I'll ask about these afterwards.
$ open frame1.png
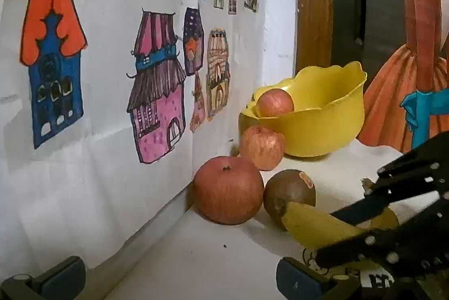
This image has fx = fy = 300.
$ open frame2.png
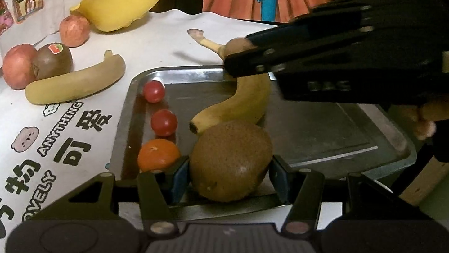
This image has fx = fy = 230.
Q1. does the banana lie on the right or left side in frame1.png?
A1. right

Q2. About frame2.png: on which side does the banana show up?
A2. left

